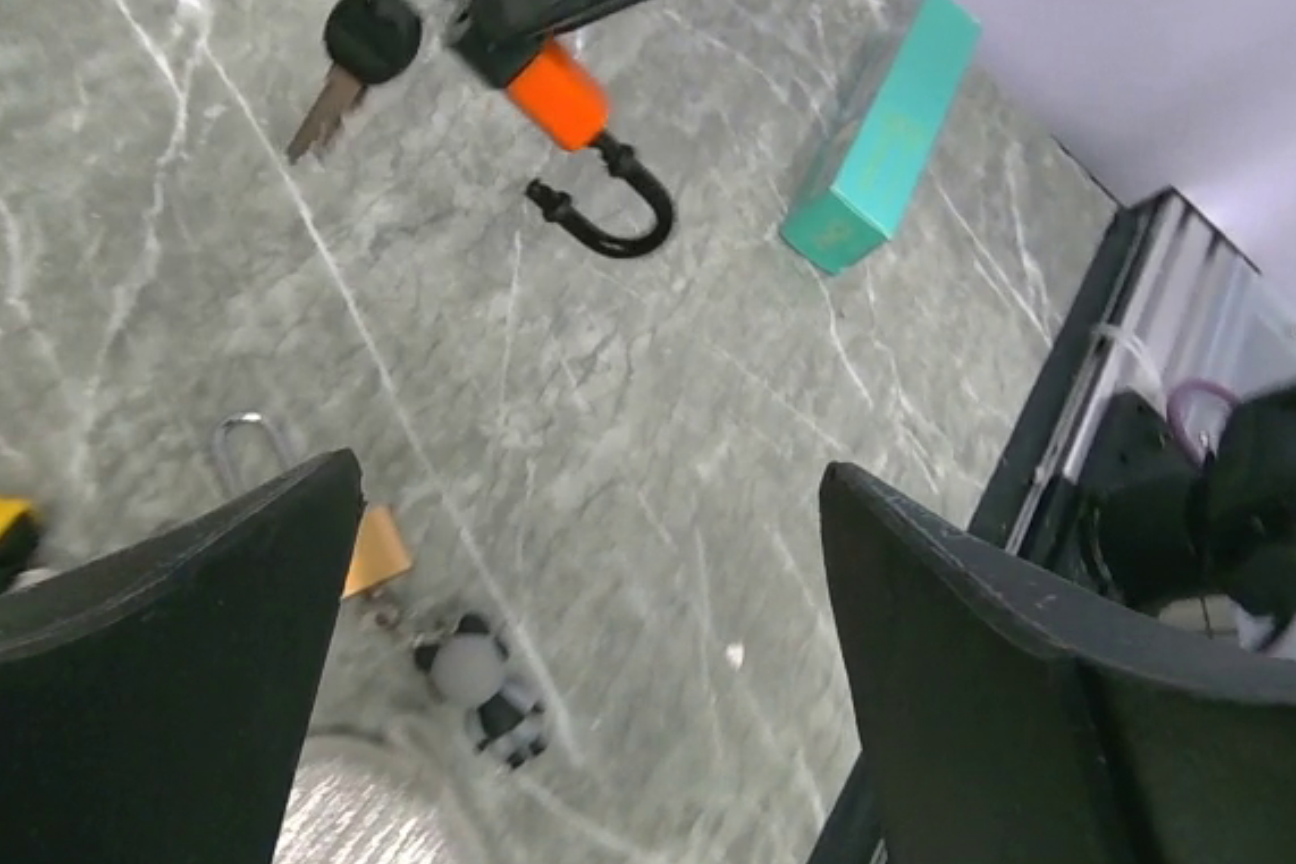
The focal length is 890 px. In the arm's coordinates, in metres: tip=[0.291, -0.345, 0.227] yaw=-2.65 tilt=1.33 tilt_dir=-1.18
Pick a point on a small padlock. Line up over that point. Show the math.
Small padlock: at (382, 558)
Spot straight below the gripper: (386, 633)
Error right in the image ≈ -0.006 m
Error up in the image ≈ 0.024 m
Image right, in the arm's axes = (cos(yaw), sin(yaw)) = (cos(-2.65), sin(-2.65)) = (-0.882, -0.472)
Image up, in the arm's axes = (-sin(yaw), cos(yaw)) = (0.472, -0.882)
Move = error right × image right + error up × image up = -0.006 × (-0.882, -0.472) + 0.024 × (0.472, -0.882) = (0.017, -0.018) m
Target = tip + move = (0.291, -0.345) + (0.017, -0.018) = (0.308, -0.363) m
Length of the move = √(0.017² + (-0.018)²) = 0.025 m
Already lined up (within 0.02 m)? 0.025 ≥ 0.02, so no
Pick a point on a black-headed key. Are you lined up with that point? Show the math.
Black-headed key: at (371, 28)
Spot straight below the gripper: (386, 633)
Error right in the image ≈ -0.046 m
Error up in the image ≈ 0.131 m
Image right, in the arm's axes = (cos(yaw), sin(yaw)) = (cos(-2.65), sin(-2.65)) = (-0.882, -0.472)
Image up, in the arm's axes = (-sin(yaw), cos(yaw)) = (0.472, -0.882)
Move = error right × image right + error up × image up = -0.046 × (-0.882, -0.472) + 0.131 × (0.472, -0.882) = (0.102, -0.094) m
Target = tip + move = (0.291, -0.345) + (0.102, -0.094) = (0.393, -0.439) m
Length of the move = √(0.102² + (-0.094)²) = 0.139 m
Lined up (within 0.02 m)? 0.139 ≥ 0.02, so no
